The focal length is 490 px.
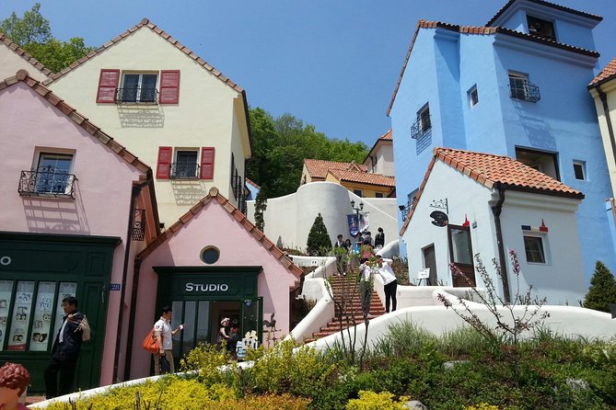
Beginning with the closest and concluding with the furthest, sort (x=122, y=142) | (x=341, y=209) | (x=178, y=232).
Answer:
(x=178, y=232) → (x=122, y=142) → (x=341, y=209)

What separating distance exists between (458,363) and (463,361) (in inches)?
8.3

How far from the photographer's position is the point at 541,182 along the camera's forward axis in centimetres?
1445

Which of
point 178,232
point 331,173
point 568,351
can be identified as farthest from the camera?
point 331,173

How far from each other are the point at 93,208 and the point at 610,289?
13591mm

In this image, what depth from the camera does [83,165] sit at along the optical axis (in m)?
12.5

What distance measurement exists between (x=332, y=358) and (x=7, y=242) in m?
8.22

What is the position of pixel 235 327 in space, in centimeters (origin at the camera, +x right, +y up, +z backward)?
(-195, -330, -1314)

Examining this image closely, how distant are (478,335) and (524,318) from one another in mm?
1811

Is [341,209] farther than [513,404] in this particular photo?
Yes

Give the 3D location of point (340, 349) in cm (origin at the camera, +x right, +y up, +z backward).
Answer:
(59, -263, -889)

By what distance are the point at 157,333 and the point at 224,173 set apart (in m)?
10.1

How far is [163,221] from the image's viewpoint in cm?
1967

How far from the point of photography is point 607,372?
24.0 ft

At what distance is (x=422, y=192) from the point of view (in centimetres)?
1727

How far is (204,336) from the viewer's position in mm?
13508

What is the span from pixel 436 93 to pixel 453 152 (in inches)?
253

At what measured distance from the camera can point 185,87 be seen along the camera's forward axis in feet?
68.9

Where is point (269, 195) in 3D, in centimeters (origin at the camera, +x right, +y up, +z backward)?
(-385, 96, -4878)

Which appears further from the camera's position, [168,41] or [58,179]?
[168,41]

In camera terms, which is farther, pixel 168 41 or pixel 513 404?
pixel 168 41

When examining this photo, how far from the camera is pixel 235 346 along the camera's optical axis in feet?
42.0

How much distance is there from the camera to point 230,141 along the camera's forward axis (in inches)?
805
